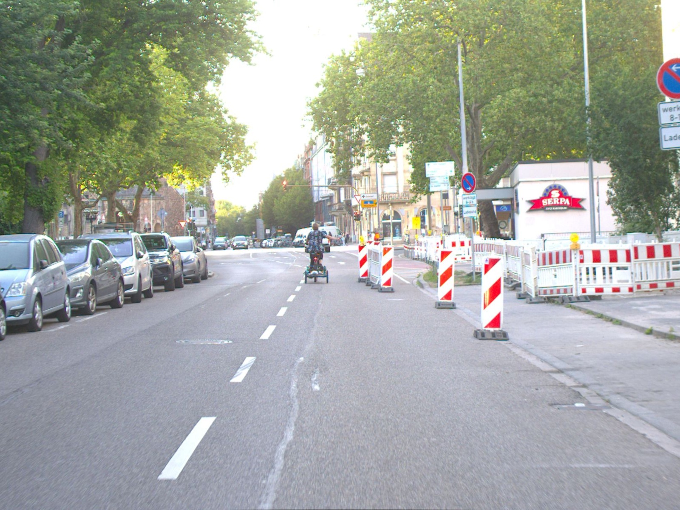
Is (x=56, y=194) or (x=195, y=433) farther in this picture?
(x=56, y=194)

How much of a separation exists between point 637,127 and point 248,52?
12.1 metres

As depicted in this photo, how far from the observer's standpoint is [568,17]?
262 feet

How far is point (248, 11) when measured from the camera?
4493cm

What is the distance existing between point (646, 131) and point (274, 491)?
35.2 m

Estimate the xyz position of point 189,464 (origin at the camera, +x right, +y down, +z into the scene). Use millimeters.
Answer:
(-979, 1354, 9470)

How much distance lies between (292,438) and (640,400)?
381 centimetres

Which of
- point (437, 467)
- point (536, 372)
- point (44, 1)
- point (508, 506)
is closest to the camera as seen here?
point (508, 506)

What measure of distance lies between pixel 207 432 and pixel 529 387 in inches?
178

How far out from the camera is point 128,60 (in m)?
45.3

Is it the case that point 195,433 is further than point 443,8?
No

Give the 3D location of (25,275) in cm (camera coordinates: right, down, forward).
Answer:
(-509, 33, 2361)

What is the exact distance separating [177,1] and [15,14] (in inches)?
575

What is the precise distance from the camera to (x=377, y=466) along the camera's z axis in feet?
31.4

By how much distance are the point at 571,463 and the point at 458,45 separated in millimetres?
68996

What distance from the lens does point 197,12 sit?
45076mm

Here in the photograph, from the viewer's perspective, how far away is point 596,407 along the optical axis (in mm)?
12932

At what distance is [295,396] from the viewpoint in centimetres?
1350

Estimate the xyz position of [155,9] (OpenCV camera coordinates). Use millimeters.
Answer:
(-5748, -7604, 45366)

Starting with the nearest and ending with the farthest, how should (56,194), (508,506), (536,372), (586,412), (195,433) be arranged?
(508,506) < (195,433) < (586,412) < (536,372) < (56,194)

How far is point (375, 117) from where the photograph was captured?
74.8 meters

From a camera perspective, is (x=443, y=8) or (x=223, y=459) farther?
(x=443, y=8)

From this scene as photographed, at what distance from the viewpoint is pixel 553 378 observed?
15237mm
